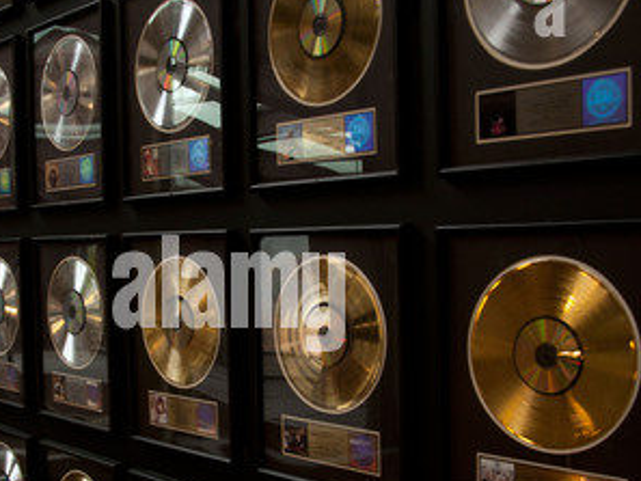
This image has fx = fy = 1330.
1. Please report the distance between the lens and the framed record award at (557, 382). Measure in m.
2.12 m
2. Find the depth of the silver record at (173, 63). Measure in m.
2.75 m
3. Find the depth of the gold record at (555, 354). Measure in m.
2.12 m
